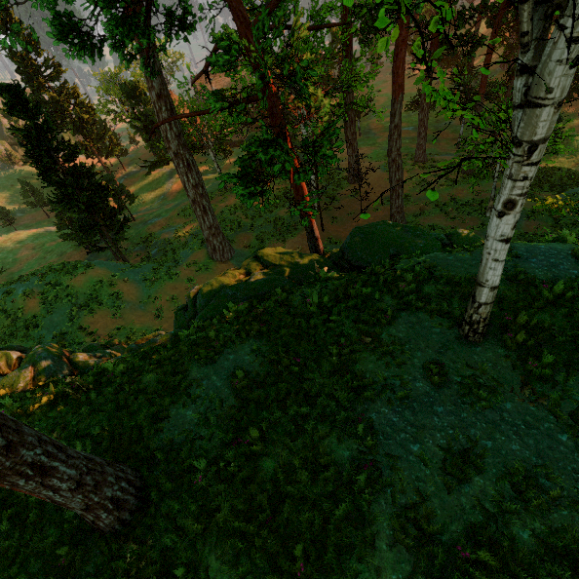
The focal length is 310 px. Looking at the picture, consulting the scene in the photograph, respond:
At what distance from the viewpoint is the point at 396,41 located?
1728cm

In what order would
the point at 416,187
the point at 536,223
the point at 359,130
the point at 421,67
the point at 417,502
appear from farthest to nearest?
1. the point at 421,67
2. the point at 359,130
3. the point at 416,187
4. the point at 536,223
5. the point at 417,502

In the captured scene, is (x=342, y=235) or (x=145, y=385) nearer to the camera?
(x=145, y=385)

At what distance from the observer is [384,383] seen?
669cm

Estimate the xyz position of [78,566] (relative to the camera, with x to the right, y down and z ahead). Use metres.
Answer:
(-3.72, 4.89, 5.55)

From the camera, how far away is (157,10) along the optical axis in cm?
1061

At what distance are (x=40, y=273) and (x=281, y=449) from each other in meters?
23.7

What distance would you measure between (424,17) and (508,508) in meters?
35.5

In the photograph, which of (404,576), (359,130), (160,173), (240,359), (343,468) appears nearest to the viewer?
(404,576)

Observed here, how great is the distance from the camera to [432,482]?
532 centimetres

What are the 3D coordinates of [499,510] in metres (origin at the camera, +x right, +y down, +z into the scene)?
(3.39, 3.56, 5.05)

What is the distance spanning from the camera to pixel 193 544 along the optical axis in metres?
5.42

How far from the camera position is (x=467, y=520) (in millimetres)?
5026

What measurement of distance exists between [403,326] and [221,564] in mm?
5898

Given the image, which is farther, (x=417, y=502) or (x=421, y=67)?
(x=421, y=67)

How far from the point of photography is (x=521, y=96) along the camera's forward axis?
4209mm

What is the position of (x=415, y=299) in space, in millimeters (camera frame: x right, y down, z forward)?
(3295, 264, 8123)

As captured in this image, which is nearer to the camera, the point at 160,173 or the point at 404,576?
the point at 404,576

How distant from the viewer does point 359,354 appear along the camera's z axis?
23.9 ft

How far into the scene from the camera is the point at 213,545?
17.6 ft

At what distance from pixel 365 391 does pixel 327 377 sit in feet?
2.93

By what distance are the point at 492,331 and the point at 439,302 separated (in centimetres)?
134

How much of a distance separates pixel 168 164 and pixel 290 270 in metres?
39.3
